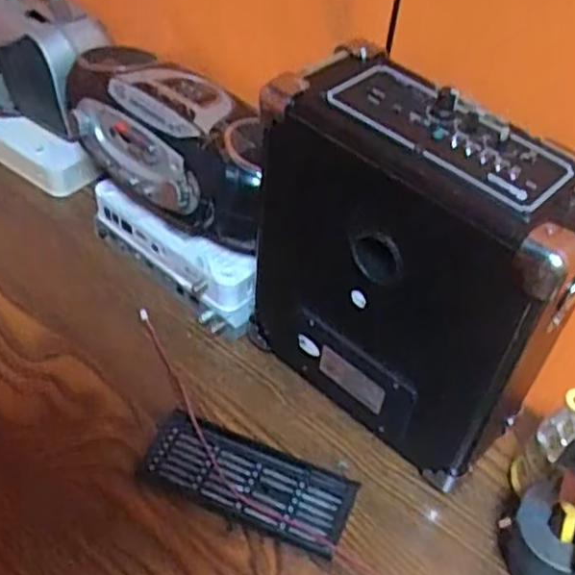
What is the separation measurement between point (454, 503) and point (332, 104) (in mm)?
306

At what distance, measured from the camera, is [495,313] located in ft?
1.43

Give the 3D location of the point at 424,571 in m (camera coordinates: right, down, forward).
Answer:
(0.095, 0.198, 0.493)

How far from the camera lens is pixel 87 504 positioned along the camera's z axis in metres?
0.51

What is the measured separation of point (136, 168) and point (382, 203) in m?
0.25

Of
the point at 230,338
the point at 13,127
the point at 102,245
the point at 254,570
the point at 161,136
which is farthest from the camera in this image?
the point at 13,127

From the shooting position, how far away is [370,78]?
0.43 m

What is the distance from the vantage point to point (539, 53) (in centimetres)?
57.2

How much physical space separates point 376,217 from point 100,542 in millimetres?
290

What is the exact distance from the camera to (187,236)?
1.996ft

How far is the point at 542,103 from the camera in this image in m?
0.61

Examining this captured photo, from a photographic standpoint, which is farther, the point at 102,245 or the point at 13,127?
the point at 13,127

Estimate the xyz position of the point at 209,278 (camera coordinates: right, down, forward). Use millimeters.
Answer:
(-65, -7, 601)

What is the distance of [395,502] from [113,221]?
0.35 meters

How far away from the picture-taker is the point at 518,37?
1.801 feet

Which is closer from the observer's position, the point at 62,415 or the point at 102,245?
the point at 62,415

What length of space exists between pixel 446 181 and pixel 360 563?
0.884 ft

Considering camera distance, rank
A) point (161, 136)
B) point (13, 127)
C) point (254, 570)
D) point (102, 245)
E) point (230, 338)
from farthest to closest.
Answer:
point (13, 127) > point (102, 245) > point (230, 338) > point (161, 136) > point (254, 570)

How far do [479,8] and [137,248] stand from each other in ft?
1.13

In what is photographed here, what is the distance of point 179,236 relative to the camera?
2.006ft

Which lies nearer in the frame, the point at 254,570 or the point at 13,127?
the point at 254,570

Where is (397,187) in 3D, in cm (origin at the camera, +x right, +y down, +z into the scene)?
(6.1, -5.6, 40.2)

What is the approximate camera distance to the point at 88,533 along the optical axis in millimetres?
499
